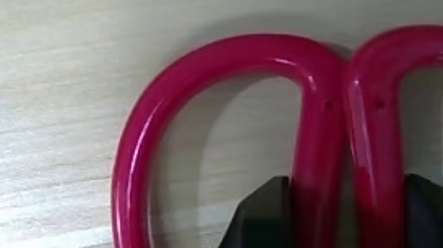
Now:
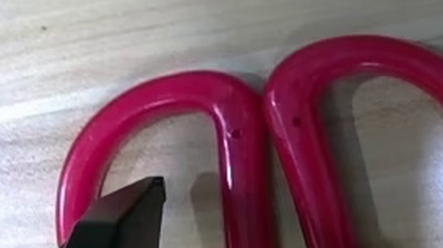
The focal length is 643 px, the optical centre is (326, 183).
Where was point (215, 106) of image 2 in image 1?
moved
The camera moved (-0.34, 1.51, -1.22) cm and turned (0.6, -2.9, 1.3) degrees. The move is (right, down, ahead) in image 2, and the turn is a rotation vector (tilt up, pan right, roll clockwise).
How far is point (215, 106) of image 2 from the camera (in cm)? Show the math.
Same point in image 1: it moved, so can't triangulate
Depth ≈ 12.9 cm
